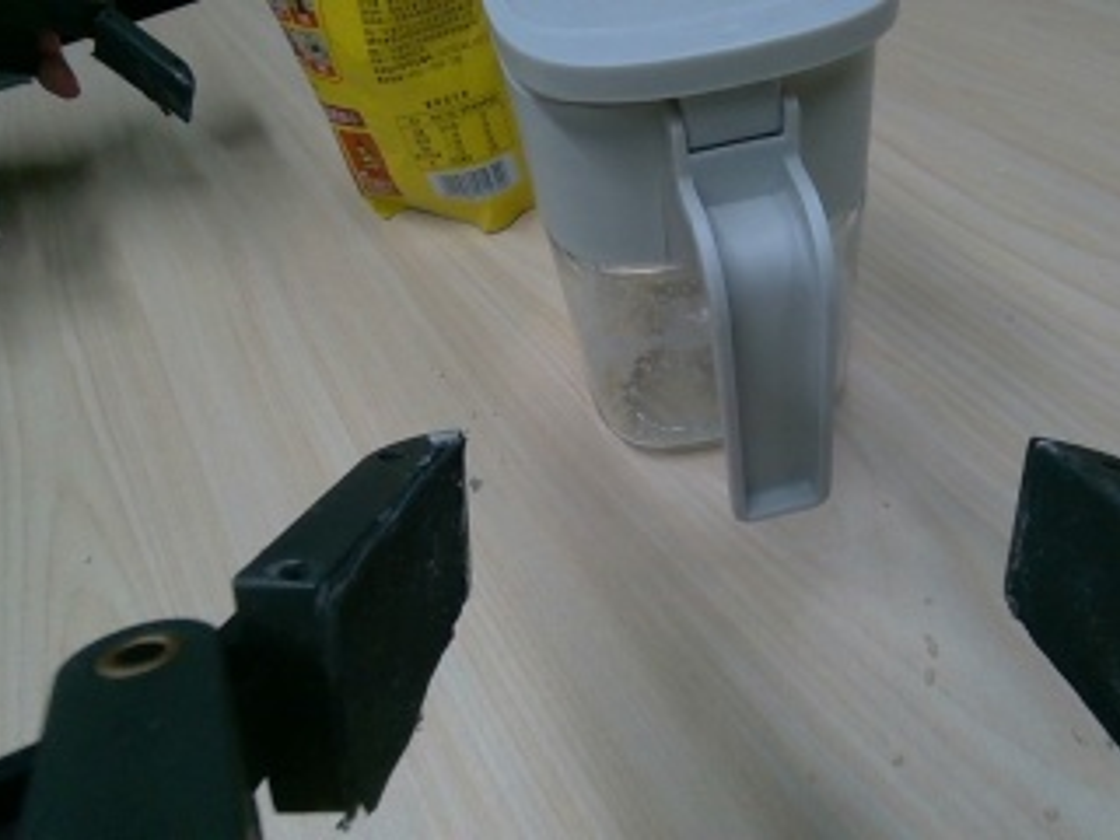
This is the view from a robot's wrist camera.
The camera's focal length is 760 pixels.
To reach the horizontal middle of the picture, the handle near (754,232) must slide left.
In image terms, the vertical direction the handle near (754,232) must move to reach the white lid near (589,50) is up.
